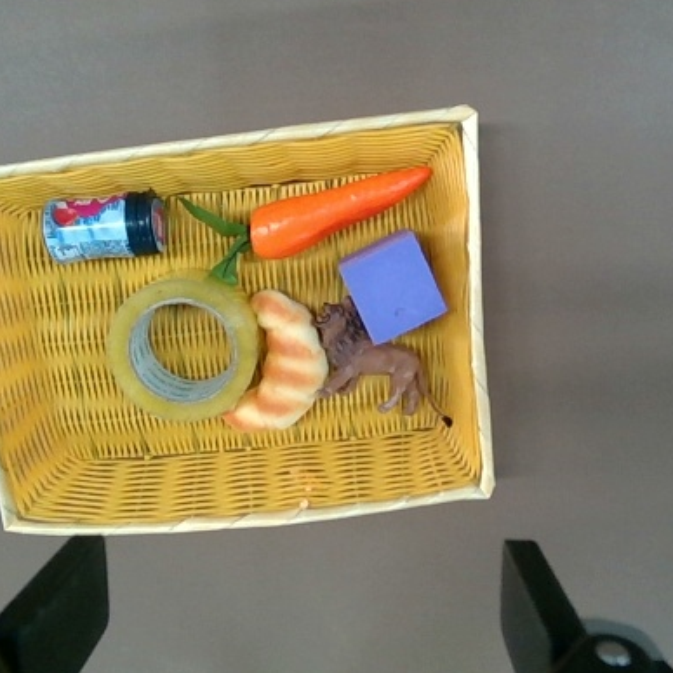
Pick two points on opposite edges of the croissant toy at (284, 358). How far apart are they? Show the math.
Real span ≈ 10.5 cm
Edge pixels: (268, 431), (297, 302)
Apparent span = √((297 − 268)² + (431 − 302)²) = 132 px
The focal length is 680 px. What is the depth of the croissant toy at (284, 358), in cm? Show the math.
Distance from the camera = focal length × real span / apparent span = 680 × 10.5 / 132 = 54.1 cm
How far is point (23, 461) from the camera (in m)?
0.540
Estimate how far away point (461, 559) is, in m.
0.598
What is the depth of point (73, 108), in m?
0.516
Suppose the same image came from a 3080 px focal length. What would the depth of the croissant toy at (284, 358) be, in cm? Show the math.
Distance from the camera = focal length × real span / apparent span = 3080 × 10.5 / 132 = 245.0 cm
